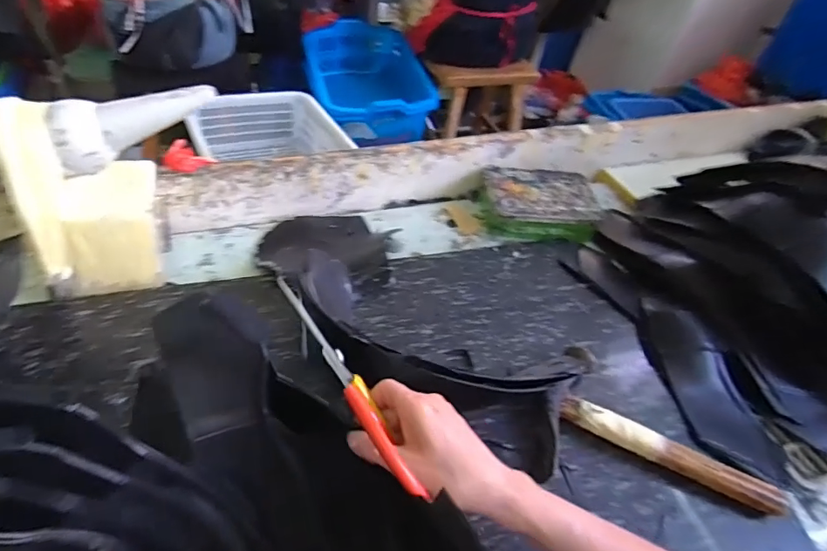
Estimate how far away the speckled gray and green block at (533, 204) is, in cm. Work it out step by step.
Endpoints: (478, 201), (604, 209)
True size: about 18.3 cm
Size in the image = sqrt((604 - 478)^2 + (209 - 201)^2) = 126 px
Focal length: about 490 px
Depth = focal length * true size / size in the image = 490 * 18.3 / 126 = 71.2 cm
